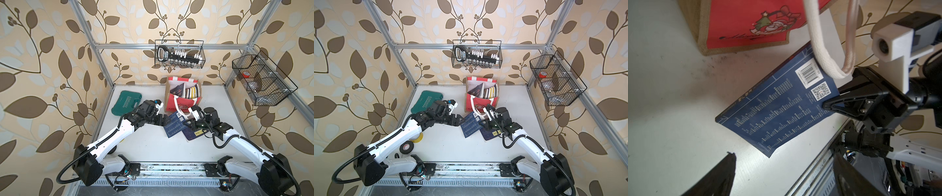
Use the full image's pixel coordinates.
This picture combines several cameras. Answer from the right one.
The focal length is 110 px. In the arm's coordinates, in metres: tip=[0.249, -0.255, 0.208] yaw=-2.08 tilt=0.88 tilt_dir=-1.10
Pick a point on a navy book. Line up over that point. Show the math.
Navy book: pixel (777, 112)
Spot straight below the gripper: (744, 140)
Error right in the picture ≈ 0.036 m
Error up in the picture ≈ 0.048 m
Picture right, in the arm's axes = (cos(yaw), sin(yaw)) = (cos(-2.08), sin(-2.08)) = (-0.487, -0.873)
Picture up, in the arm's axes = (-sin(yaw), cos(yaw)) = (0.873, -0.487)
Move = error right * picture right + error up * picture up = 0.036 * (-0.487, -0.873) + 0.048 * (0.873, -0.487) = (0.024, -0.055) m
Goal = tip + move = (0.249, -0.255) + (0.024, -0.055) = (0.273, -0.310) m
Distance to move = sqrt(0.024^2 + (-0.055)^2) = 0.060 m
Lined up already (within 0.02 m)? 0.060 >= 0.02, so no
